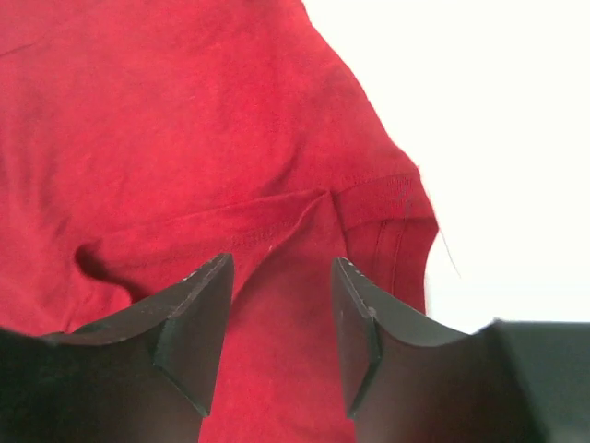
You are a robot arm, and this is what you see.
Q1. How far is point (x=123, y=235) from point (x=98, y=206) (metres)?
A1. 0.025

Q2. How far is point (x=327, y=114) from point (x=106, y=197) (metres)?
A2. 0.142

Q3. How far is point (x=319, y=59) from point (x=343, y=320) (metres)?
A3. 0.124

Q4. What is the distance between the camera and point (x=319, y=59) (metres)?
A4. 0.173

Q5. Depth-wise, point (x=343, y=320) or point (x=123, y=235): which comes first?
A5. point (x=343, y=320)

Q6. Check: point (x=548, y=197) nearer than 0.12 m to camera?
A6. Nope.

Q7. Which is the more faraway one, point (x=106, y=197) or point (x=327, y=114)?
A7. point (x=106, y=197)

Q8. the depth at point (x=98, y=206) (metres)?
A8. 0.221

